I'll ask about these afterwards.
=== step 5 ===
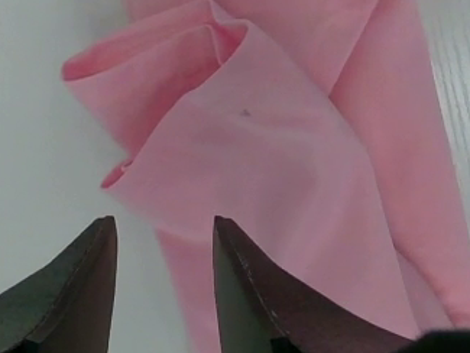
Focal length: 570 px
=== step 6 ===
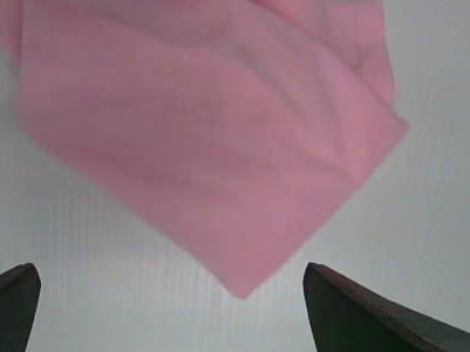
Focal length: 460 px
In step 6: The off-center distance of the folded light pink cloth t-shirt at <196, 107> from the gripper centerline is 0.6 inches right.
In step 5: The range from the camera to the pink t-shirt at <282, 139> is 9.6 inches.
